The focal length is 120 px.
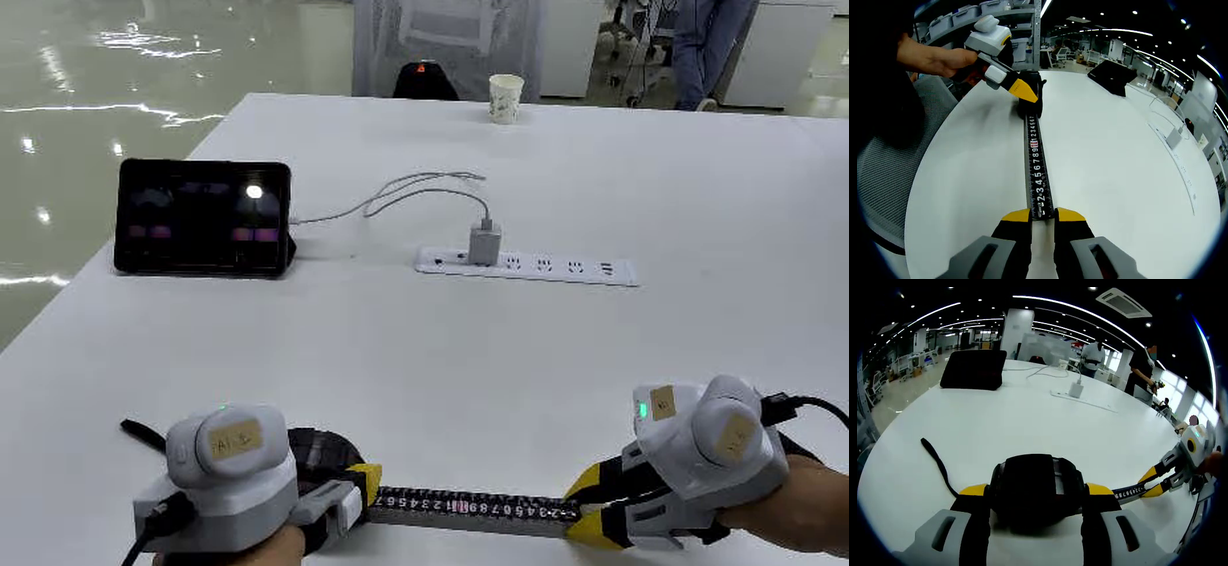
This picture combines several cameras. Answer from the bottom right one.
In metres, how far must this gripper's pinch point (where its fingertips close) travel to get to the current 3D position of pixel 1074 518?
0.076

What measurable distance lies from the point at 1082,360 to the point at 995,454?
121.07 inches

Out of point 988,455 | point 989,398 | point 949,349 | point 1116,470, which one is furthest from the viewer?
point 949,349

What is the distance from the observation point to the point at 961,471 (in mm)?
147

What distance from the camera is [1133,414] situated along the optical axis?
0.517m

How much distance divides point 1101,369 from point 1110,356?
11.183ft

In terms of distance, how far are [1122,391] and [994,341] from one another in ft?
16.735

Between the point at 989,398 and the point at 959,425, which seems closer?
the point at 959,425

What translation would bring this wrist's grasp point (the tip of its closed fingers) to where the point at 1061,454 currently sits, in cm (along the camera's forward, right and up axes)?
(9.9, 3.7, 1.3)

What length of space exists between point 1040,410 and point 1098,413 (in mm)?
211

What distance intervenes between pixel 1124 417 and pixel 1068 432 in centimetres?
34.6

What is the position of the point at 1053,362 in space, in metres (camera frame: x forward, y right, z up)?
(0.959, 0.122, 0.576)

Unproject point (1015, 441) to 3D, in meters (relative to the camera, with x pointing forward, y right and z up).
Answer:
(0.218, -0.043, -0.022)

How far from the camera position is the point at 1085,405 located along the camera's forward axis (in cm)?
41.0

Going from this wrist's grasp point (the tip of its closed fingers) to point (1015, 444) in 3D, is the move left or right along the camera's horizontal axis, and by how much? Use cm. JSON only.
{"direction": "left", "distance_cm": 4.5}

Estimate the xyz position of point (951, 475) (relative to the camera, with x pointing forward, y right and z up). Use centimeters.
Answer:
(13.5, -12.6, -6.6)

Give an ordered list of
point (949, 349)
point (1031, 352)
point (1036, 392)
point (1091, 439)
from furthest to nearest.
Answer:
1. point (949, 349)
2. point (1031, 352)
3. point (1036, 392)
4. point (1091, 439)

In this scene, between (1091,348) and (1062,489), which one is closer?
(1062,489)

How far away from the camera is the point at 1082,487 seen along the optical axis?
88 millimetres

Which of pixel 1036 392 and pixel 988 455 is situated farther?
pixel 1036 392

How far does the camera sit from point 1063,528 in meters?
0.116

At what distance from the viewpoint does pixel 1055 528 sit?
0.381 ft

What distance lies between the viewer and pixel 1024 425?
0.841 ft

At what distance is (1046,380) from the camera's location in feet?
1.790

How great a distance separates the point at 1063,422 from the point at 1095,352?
9.589 feet

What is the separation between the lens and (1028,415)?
28.8cm

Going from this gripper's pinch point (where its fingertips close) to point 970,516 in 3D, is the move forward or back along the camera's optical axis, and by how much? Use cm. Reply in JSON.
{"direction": "back", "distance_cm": 6.2}
